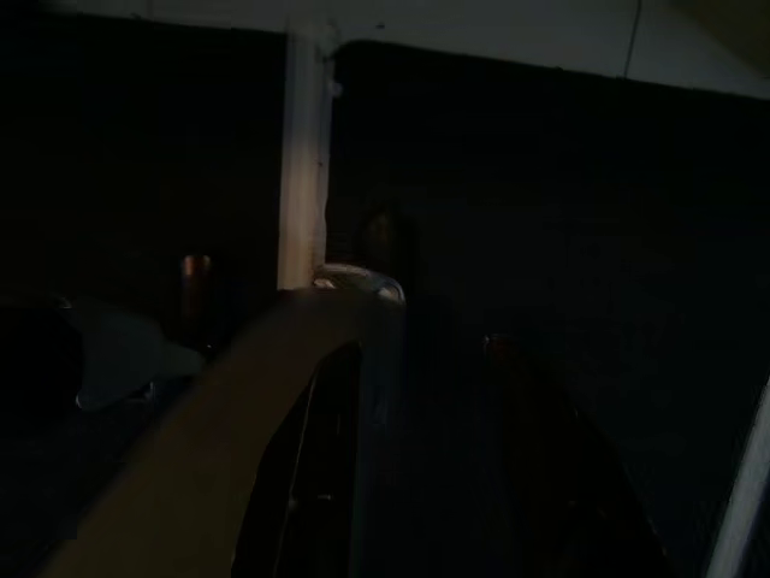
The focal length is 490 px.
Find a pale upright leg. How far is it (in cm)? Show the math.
Position in the image: (302, 155)
Endpoints: (282, 153), (329, 156)
Apparent size = sqrt((329 - 282)**2 + (156 - 153)**2) = 47 px
Actual size ~ 6.0 cm
Distance = focal length * actual size / apparent size = 490 * 6.0 / 47 = 62.6 cm
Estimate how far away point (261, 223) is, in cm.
63.5
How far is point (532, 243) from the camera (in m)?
0.628
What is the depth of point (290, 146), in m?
0.618
